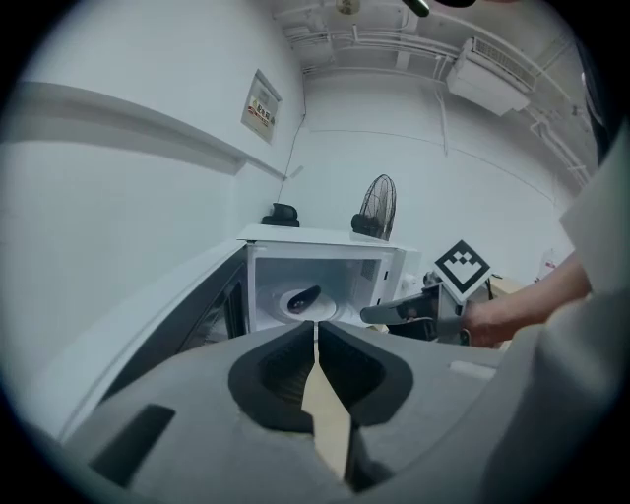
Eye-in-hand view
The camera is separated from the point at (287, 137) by 1415 mm.
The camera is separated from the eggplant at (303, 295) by 374 mm.
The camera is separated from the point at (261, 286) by 475 mm.
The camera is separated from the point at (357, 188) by 1545 mm.
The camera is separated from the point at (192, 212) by 786 mm.
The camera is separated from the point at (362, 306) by 396 mm.
